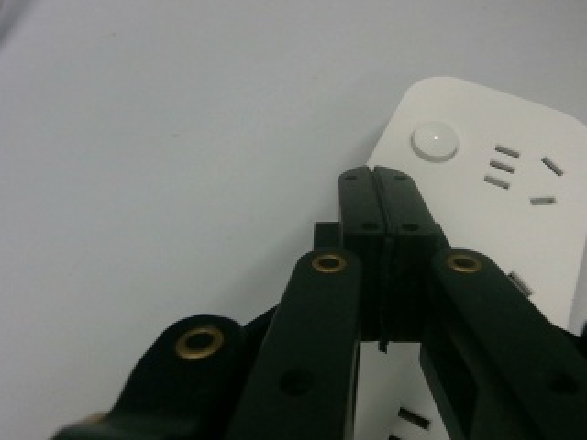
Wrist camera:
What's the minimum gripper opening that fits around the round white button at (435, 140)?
1.4 cm
